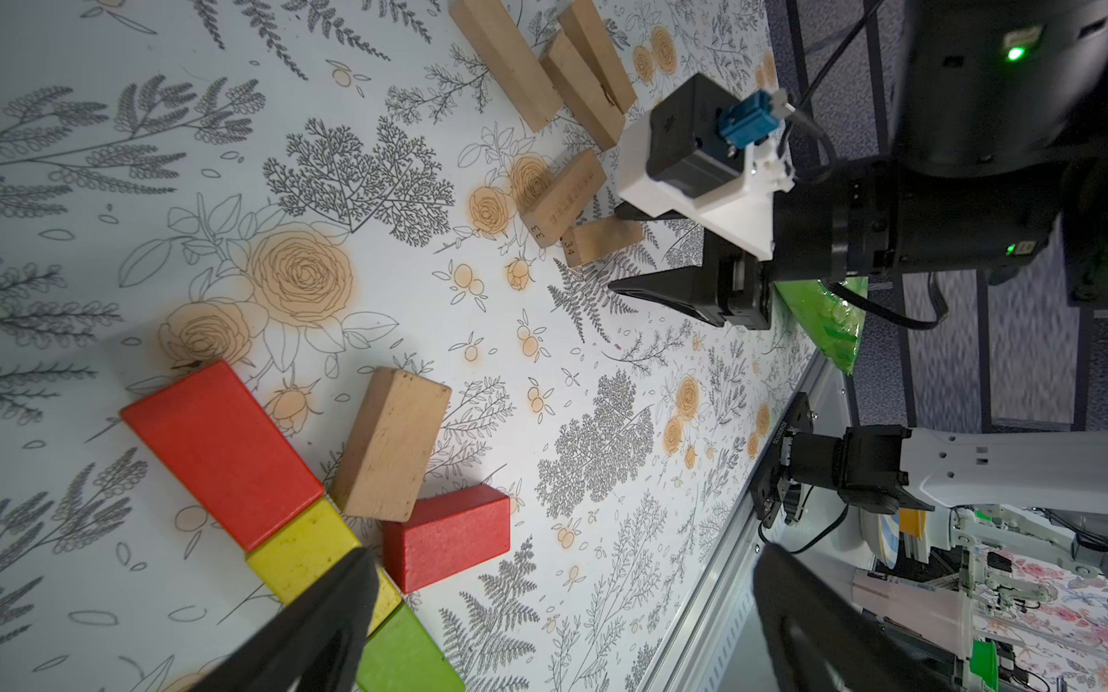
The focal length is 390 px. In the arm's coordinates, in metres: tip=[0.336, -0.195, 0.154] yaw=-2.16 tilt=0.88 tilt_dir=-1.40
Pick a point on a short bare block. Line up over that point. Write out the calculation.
Short bare block: at (389, 447)
Going straight down, the gripper lands at: (404, 482)
Gap right in the picture ≈ -0.006 m
Gap up in the picture ≈ 0.015 m
Picture right, in the arm's axes = (cos(yaw), sin(yaw)) = (cos(-2.16), sin(-2.16)) = (-0.556, -0.831)
Picture up, in the arm's axes = (-sin(yaw), cos(yaw)) = (0.831, -0.556)
Move = gap right · picture right + gap up · picture up = -0.006 · (-0.556, -0.831) + 0.015 · (0.831, -0.556) = (0.016, -0.003) m
Target = tip + move = (0.336, -0.195) + (0.016, -0.003) = (0.352, -0.198) m
Length of the move = √(0.016² + (-0.003)²) = 0.016 m
Lined up before moving (within 0.02 m)? 0.016 < 0.02, so yes
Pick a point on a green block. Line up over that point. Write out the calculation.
Green block: at (409, 658)
Going straight down, the gripper lands at: (404, 482)
Gap right in the picture ≈ 0.006 m
Gap up in the picture ≈ -0.074 m
Picture right, in the arm's axes = (cos(yaw), sin(yaw)) = (cos(-2.16), sin(-2.16)) = (-0.556, -0.831)
Picture up, in the arm's axes = (-sin(yaw), cos(yaw)) = (0.831, -0.556)
Move = gap right · picture right + gap up · picture up = 0.006 · (-0.556, -0.831) + (-0.074) · (0.831, -0.556) = (-0.065, 0.036) m
Target = tip + move = (0.336, -0.195) + (-0.065, 0.036) = (0.271, -0.159) m
Length of the move = √((-0.065)² + 0.036²) = 0.074 m
Lined up before moving (within 0.02 m)? 0.074 ≥ 0.02, so no
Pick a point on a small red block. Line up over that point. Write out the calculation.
Small red block: at (446, 537)
Going straight down, the gripper lands at: (404, 482)
Gap right in the picture ≈ 0.022 m
Gap up in the picture ≈ -0.028 m
Picture right, in the arm's axes = (cos(yaw), sin(yaw)) = (cos(-2.16), sin(-2.16)) = (-0.556, -0.831)
Picture up, in the arm's axes = (-sin(yaw), cos(yaw)) = (0.831, -0.556)
Move = gap right · picture right + gap up · picture up = 0.022 · (-0.556, -0.831) + (-0.028) · (0.831, -0.556) = (-0.036, -0.003) m
Target = tip + move = (0.336, -0.195) + (-0.036, -0.003) = (0.300, -0.198) m
Length of the move = √((-0.036)² + (-0.003)²) = 0.036 m
Lined up before moving (within 0.02 m)? 0.036 ≥ 0.02, so no
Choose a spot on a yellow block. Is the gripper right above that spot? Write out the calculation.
Yellow block: at (299, 554)
Going straight down, the gripper lands at: (404, 482)
Gap right in the picture ≈ -0.038 m
Gap up in the picture ≈ -0.019 m
Picture right, in the arm's axes = (cos(yaw), sin(yaw)) = (cos(-2.16), sin(-2.16)) = (-0.556, -0.831)
Picture up, in the arm's axes = (-sin(yaw), cos(yaw)) = (0.831, -0.556)
Move = gap right · picture right + gap up · picture up = -0.038 · (-0.556, -0.831) + (-0.019) · (0.831, -0.556) = (0.005, 0.042) m
Target = tip + move = (0.336, -0.195) + (0.005, 0.042) = (0.341, -0.153) m
Length of the move = √(0.005² + 0.042²) = 0.042 m
Lined up (within 0.02 m)? 0.042 ≥ 0.02, so no
